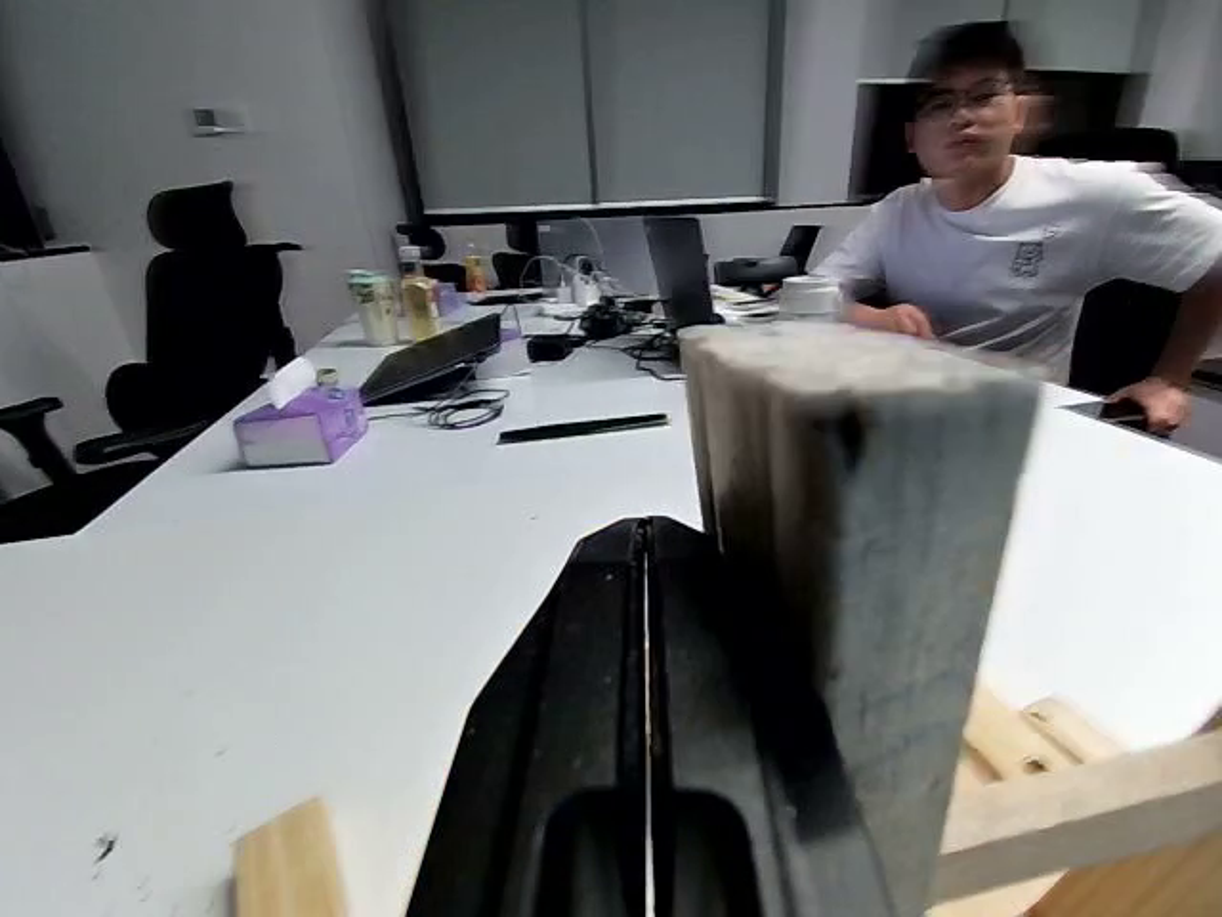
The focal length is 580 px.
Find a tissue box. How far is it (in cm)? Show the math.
Location: (316, 428)
Edge pixels: (292, 401), (313, 462)
Apparent size = √((313 - 292)² + (462 - 401)²) = 65 px
Physical size ≈ 6.8 cm
Distance from the camera = focal length × physical size / apparent size = 580 × 6.8 / 65 = 60.7 cm
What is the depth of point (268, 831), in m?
0.242
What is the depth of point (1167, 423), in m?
0.976
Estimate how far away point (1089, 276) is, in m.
1.027
